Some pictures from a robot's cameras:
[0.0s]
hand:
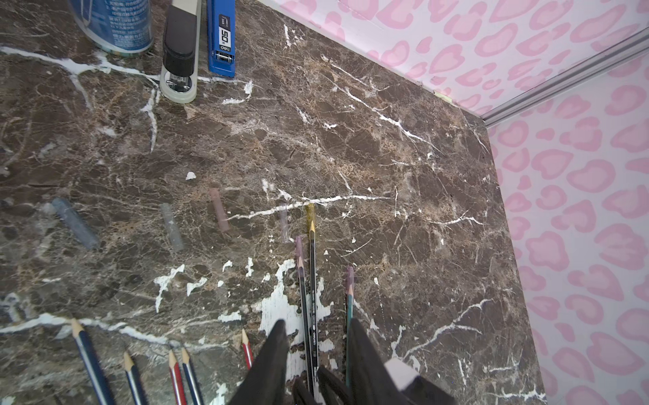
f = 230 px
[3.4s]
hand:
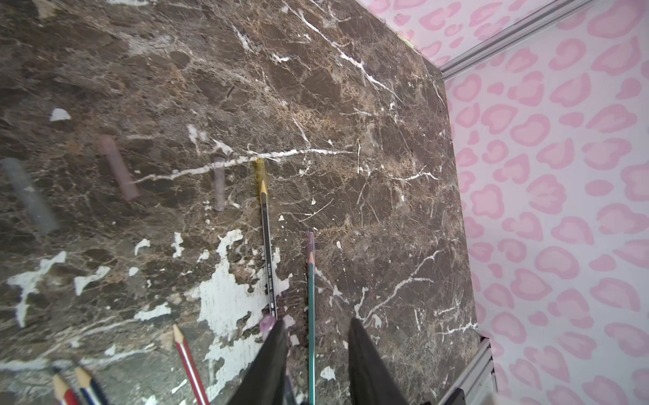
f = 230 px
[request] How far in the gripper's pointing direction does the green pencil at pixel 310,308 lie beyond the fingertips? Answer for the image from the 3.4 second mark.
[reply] Roughly 0.122 m.
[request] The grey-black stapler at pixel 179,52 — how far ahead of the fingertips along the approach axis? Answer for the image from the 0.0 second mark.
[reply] 0.195 m forward.
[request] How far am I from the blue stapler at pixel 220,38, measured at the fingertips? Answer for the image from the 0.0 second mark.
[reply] 0.314 m in a straight line.
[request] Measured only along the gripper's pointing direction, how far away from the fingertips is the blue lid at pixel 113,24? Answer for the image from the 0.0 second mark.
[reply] About 0.200 m, forward only.
